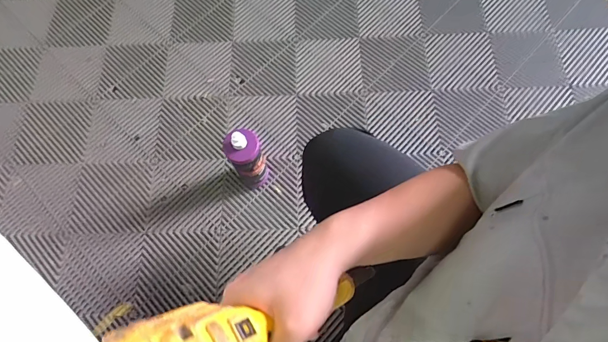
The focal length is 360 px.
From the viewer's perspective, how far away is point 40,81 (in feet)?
3.680

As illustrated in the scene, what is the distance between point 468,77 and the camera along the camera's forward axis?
1.033 meters

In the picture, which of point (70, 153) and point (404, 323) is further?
point (70, 153)

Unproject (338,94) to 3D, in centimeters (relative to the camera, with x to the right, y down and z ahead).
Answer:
(10.6, -23.3, 108.6)

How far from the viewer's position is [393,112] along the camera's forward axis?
1.044 meters

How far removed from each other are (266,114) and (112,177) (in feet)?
1.559

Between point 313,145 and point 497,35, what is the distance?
775 mm

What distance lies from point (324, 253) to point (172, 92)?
37.54 inches

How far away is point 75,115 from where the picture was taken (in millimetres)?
1087

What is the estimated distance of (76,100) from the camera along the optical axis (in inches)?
43.43

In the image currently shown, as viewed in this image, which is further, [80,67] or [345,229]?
[80,67]

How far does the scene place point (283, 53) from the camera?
1.158 meters

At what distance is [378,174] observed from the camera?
0.644m

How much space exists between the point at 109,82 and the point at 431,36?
39.56 inches

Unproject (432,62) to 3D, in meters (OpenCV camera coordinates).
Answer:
(0.382, -0.324, 1.069)

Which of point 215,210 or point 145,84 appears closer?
point 215,210

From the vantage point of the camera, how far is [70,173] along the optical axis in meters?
1.019

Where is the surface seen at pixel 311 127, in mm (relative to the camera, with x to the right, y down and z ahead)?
(22, -129, 1057)

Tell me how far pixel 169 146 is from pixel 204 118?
129mm

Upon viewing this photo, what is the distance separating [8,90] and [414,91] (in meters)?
1.240

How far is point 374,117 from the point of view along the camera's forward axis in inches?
41.23

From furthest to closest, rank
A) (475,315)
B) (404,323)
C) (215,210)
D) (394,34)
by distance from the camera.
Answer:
(394,34)
(215,210)
(404,323)
(475,315)

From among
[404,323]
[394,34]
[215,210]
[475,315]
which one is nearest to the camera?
[475,315]
